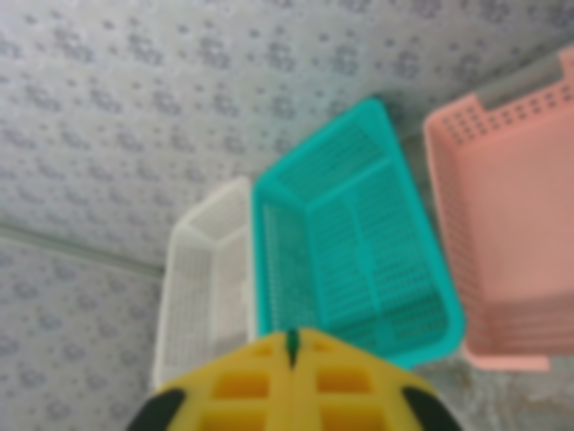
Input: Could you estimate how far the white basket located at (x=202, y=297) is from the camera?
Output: around 74 centimeters
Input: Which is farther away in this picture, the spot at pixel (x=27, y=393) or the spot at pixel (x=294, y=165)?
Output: the spot at pixel (x=27, y=393)
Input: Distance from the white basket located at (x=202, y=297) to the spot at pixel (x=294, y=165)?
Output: around 35 centimeters
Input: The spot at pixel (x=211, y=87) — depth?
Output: around 50 centimeters
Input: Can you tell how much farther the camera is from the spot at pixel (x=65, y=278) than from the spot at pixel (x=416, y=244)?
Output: around 36 centimeters
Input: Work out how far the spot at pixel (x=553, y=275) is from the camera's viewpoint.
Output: around 36 centimeters
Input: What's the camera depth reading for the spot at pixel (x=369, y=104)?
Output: around 49 centimeters
